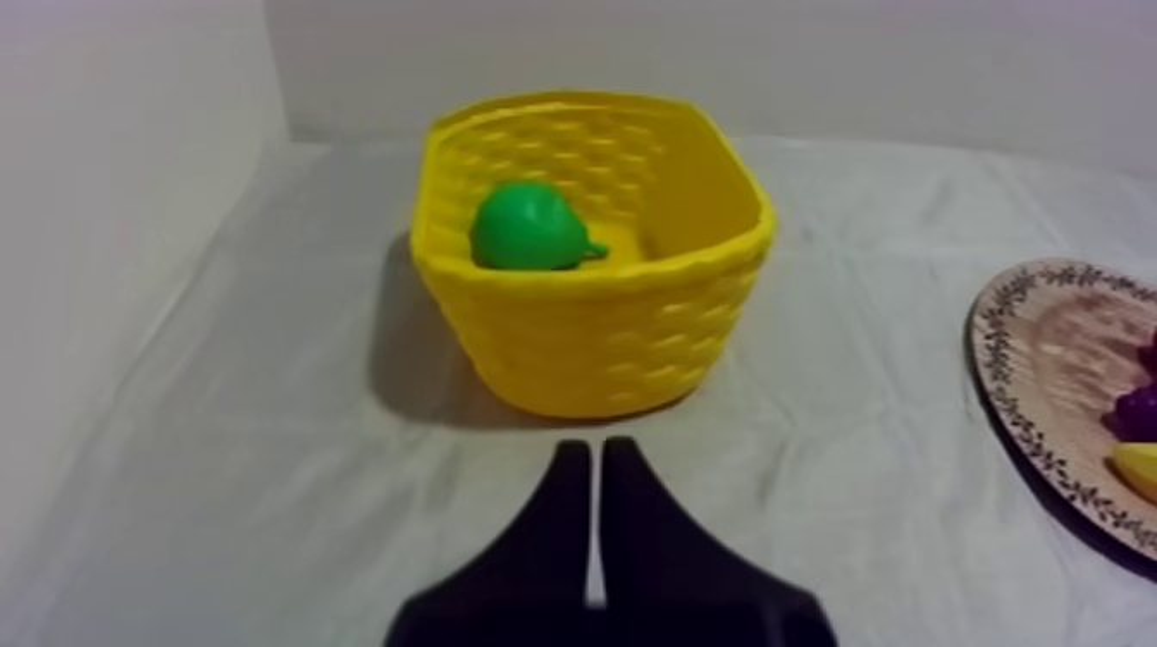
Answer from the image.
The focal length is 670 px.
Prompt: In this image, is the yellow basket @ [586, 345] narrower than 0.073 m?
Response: No.

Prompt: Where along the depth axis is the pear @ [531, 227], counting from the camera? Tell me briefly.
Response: Estimated at 0.414 m.

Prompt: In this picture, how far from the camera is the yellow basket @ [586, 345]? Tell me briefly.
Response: Roughly 0.327 m from the viewpoint.

